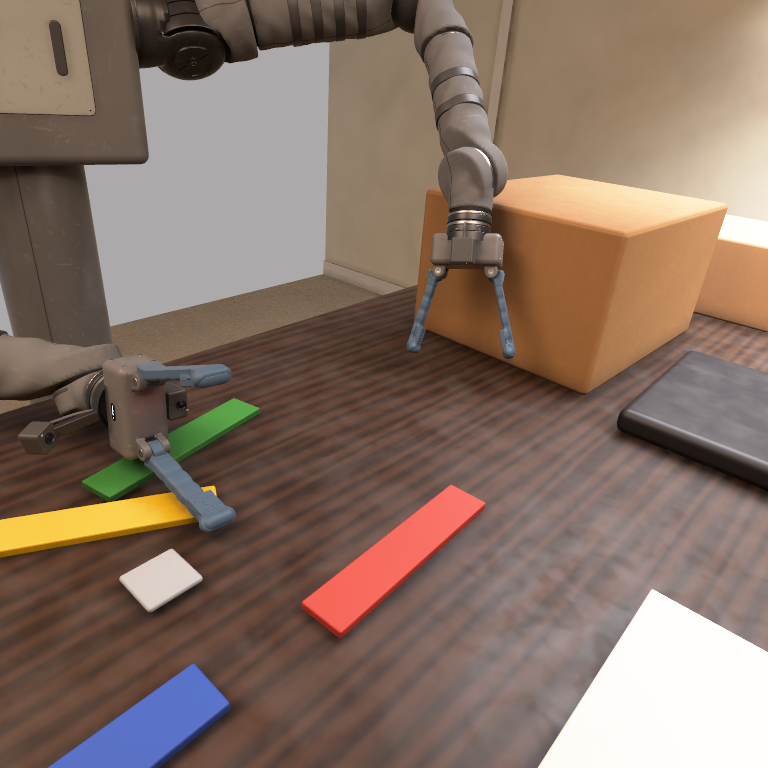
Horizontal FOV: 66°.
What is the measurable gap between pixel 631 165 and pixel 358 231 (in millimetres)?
1633

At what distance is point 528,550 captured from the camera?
56.2cm

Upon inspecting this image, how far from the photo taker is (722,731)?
387 mm

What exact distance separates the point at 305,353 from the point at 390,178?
2.591 m

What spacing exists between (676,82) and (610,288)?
1944 mm

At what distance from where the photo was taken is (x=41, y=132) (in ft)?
2.634

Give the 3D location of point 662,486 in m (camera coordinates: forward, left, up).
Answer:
(0.670, -0.319, -0.117)

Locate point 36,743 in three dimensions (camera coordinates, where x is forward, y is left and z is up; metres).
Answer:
(0.376, 0.223, -0.231)

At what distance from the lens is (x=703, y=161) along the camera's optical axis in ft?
7.358

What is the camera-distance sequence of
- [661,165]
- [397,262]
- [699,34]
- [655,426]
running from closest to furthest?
[655,426]
[699,34]
[661,165]
[397,262]

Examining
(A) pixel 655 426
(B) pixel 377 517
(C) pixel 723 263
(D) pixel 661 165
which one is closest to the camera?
(B) pixel 377 517

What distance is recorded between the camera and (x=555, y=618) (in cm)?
49.2

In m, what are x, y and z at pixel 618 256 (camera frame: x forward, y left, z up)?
(0.757, -0.304, 0.165)

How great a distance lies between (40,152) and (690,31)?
229.7cm

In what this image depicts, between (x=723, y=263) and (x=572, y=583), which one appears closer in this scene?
(x=572, y=583)

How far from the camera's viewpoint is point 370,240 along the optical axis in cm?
350.6

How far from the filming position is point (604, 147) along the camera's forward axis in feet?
8.087

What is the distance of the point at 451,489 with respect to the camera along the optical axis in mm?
624

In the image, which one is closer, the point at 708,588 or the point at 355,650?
the point at 355,650

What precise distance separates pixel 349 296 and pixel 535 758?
3.219m

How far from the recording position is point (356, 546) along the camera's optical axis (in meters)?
0.552

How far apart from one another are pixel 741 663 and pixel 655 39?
2.467 metres

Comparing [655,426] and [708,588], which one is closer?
[708,588]
